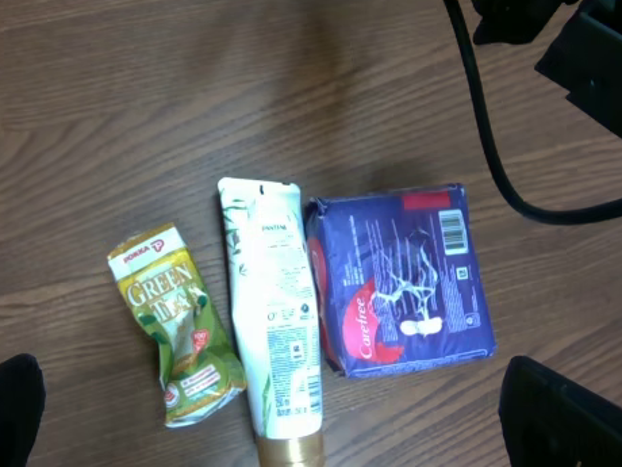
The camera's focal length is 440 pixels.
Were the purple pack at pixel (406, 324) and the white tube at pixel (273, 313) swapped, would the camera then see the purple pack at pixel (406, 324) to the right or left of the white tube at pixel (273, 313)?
left
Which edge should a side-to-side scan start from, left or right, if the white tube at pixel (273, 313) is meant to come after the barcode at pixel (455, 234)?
right
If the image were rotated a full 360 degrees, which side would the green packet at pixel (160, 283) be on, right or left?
left
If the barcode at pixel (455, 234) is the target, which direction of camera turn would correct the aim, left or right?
right
